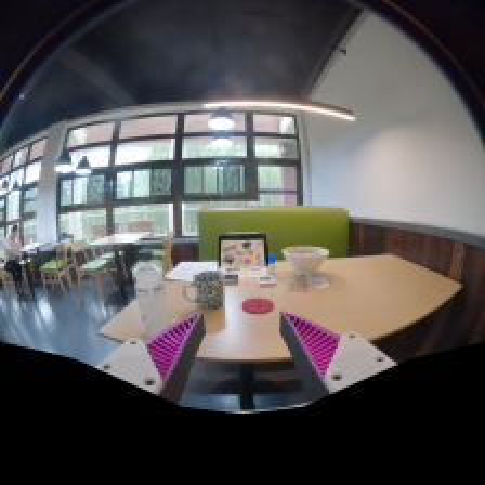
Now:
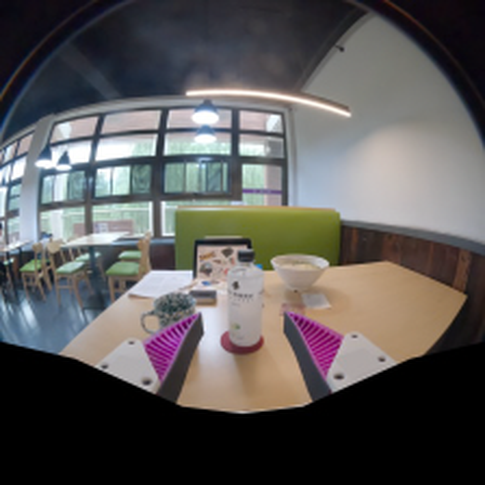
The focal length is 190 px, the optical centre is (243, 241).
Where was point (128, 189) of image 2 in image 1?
[148, 191]
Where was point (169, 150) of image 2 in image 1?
[187, 153]
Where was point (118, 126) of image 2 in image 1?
[135, 131]
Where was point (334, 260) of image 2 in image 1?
[342, 253]
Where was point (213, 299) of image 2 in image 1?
[235, 281]
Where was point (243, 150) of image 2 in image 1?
[258, 152]
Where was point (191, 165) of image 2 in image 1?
[209, 167]
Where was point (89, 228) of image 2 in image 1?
[111, 229]
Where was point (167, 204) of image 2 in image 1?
[187, 205]
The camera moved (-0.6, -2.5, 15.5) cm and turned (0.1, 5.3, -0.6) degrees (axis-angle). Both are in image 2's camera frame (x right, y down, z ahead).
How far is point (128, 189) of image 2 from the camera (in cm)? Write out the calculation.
In image 1: (148, 191)
Lens distortion: too large to triangulate
Estimated depth ≈ 262.0 cm
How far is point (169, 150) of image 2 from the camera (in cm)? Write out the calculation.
In image 1: (187, 153)
Lens distortion: too large to triangulate
Estimated depth ≈ 269.3 cm
